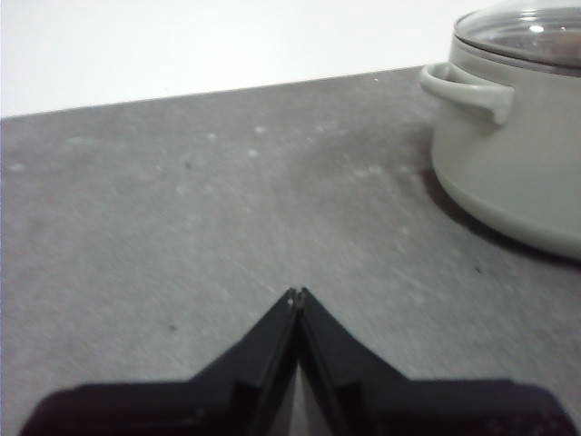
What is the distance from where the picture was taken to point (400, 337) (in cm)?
25.4

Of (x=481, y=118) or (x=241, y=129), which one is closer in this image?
(x=481, y=118)

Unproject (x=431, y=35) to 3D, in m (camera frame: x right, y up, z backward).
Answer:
(0.241, 0.328, -0.743)

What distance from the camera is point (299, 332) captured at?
111 millimetres

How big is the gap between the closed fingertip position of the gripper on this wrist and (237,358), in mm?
39

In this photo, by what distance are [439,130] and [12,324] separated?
0.353 meters

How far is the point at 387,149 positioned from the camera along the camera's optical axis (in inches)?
18.86

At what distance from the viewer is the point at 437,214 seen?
1.183 feet

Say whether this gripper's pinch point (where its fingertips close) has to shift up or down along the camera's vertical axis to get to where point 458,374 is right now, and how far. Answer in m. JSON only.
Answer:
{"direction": "down", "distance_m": 0.057}

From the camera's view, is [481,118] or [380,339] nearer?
[380,339]

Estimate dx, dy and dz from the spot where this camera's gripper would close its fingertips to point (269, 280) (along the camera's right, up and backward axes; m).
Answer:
(-0.022, -0.016, -0.182)

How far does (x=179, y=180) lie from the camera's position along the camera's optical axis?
0.449 m

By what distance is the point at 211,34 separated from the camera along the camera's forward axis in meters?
0.675

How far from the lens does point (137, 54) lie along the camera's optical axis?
67.1 cm

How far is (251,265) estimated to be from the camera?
32.0 cm

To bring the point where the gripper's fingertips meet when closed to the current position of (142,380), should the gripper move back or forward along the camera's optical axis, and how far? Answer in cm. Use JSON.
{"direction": "forward", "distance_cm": 11.8}

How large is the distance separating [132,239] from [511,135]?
30.5 centimetres

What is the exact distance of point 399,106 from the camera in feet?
1.941

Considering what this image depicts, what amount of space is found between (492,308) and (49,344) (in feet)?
0.944

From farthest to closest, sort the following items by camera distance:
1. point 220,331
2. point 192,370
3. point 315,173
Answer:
point 315,173 → point 220,331 → point 192,370

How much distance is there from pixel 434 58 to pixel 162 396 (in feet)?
2.714

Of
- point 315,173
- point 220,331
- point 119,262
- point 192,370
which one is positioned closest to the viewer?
point 192,370

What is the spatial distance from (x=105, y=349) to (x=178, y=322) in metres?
0.046

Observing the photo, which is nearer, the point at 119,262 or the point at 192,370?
the point at 192,370

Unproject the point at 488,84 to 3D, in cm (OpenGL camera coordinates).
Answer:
(12.2, 8.6, -26.5)

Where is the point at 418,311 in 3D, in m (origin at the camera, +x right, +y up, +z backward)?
(0.080, -0.061, -0.270)

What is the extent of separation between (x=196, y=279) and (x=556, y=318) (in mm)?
244
